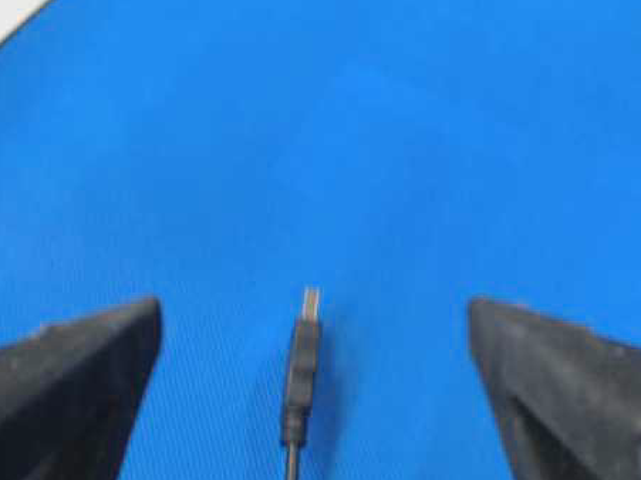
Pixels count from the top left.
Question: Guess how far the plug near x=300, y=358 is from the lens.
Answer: 25.3 centimetres

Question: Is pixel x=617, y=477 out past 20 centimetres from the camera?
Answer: no

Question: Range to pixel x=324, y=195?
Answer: 30.6 centimetres

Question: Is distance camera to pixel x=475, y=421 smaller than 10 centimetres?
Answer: no

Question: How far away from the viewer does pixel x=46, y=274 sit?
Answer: 27.3 centimetres

